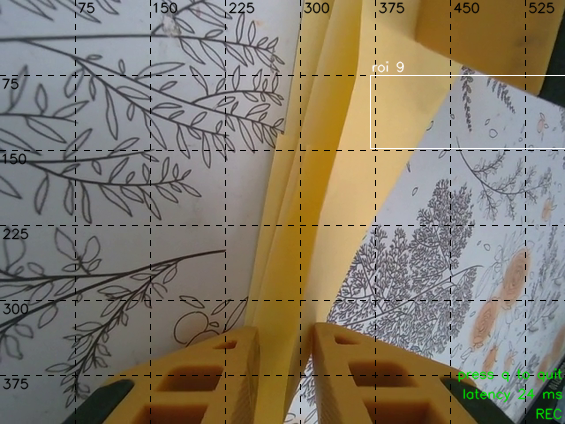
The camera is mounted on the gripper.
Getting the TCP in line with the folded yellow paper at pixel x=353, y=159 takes 0.7 in to the right and 1.7 in up.
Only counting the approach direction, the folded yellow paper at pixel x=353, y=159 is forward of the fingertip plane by 0.9 in.
